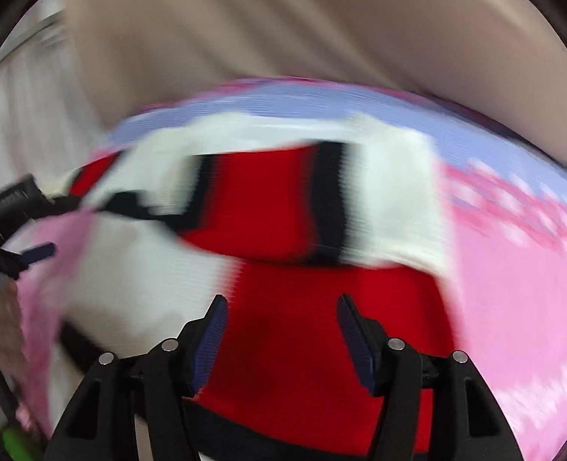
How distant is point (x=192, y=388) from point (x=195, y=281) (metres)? approx. 0.118 m
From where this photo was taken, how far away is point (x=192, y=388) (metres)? approx. 0.058 m
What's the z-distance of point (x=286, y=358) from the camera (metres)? approx. 0.133 m
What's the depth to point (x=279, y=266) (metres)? approx. 0.172 m
